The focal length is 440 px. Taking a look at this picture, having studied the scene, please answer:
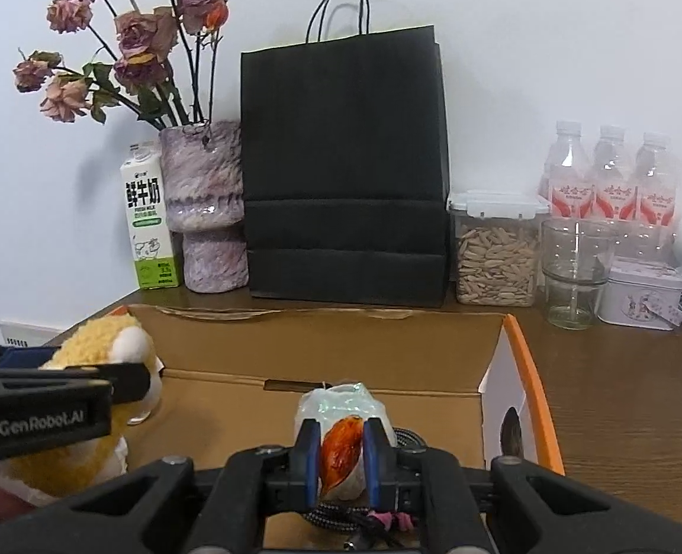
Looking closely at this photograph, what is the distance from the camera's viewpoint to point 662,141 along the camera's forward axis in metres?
0.457

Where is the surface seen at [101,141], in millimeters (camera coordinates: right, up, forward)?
(-473, 281, 758)

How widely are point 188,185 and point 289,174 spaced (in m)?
0.147

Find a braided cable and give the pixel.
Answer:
(340, 518)

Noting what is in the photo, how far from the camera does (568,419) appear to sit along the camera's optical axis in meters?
0.294

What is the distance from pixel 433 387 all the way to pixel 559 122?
1.280ft

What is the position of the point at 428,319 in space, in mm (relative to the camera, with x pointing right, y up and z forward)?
(65, -31, 322)

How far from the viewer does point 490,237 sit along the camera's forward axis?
0.494 meters

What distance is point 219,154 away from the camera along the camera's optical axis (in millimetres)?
572

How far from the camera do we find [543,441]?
17.3 centimetres

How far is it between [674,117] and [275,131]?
21.89 inches

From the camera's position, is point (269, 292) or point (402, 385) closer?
point (402, 385)

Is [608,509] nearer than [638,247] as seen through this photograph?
Yes

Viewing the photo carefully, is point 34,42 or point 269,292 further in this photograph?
point 34,42

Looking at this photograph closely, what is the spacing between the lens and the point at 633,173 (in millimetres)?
485

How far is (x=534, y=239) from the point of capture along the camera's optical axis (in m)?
0.481

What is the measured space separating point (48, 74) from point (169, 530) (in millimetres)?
745

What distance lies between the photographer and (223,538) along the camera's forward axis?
0.186ft
